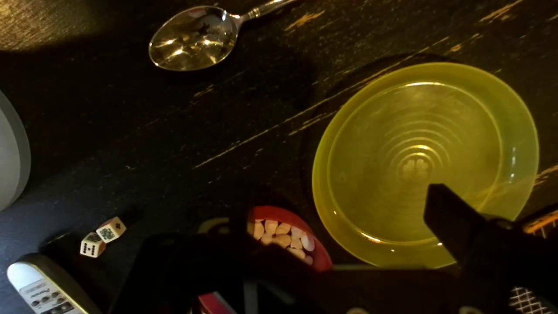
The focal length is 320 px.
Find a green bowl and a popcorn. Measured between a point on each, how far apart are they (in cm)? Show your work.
Green bowl: at (370, 144), depth ~ 27.5 cm
Popcorn: at (282, 236), depth ~ 29.0 cm
Offset in the image plane ~ 11.2 cm
Depth offset = 29.0 - 27.5 = 1.5 cm
Total distance = sqrt(offset in the image plane**2 + depth offset**2) = sqrt(11.2**2 + 1.5**2) = 11.3 cm
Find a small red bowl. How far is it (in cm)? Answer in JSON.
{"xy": [320, 257], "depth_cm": 28.5}
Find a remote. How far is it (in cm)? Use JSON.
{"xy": [47, 290], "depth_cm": 30.3}
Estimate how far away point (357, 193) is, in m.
0.29
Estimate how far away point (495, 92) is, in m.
0.25
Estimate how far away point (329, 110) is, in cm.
26.7
